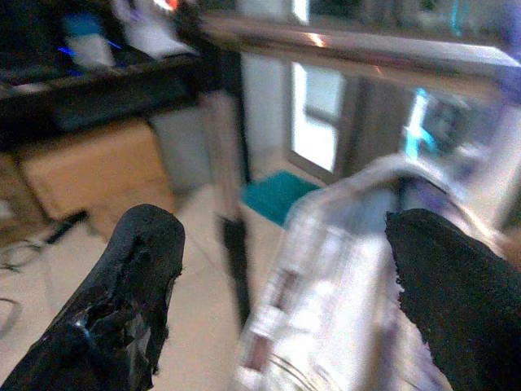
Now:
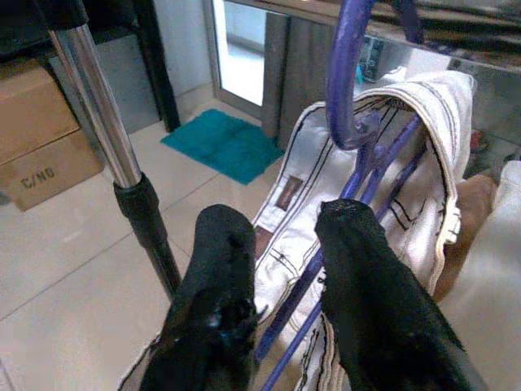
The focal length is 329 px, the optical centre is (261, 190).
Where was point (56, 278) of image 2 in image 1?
hidden
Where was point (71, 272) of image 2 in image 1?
hidden
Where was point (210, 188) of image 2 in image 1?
[273, 244]
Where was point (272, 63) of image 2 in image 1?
[344, 132]
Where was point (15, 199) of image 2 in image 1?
[103, 233]
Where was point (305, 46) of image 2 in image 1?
[378, 119]
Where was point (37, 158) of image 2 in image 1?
[127, 199]
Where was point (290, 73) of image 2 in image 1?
[361, 142]
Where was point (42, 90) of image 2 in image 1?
[143, 143]
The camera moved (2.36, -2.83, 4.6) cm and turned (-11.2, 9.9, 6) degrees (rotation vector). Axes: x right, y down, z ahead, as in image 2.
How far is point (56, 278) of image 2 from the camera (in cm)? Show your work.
Match in image 1: hidden, so can't triangulate
Depth: about 97.8 cm
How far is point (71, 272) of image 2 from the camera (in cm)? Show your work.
Match in image 1: hidden, so can't triangulate
Depth: about 99.1 cm
